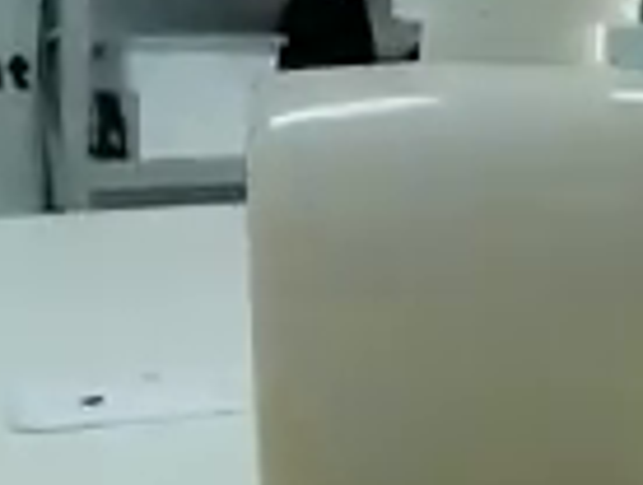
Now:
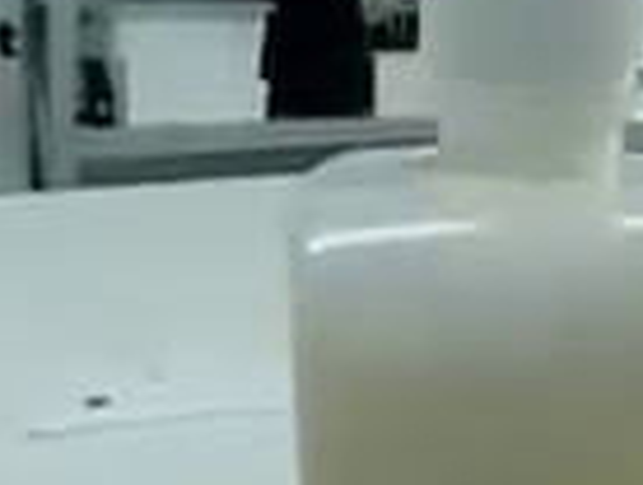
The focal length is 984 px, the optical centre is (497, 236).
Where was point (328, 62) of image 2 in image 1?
hidden
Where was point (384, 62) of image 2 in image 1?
hidden
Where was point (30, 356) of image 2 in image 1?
[29, 358]
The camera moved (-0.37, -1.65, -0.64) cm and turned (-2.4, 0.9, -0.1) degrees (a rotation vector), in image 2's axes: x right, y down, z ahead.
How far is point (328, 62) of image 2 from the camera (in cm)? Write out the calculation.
Same point in image 1: hidden, so can't triangulate
Depth by eye ≈ 237.3 cm
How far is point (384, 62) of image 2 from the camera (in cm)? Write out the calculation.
Same point in image 1: hidden, so can't triangulate
Depth by eye ≈ 242.1 cm
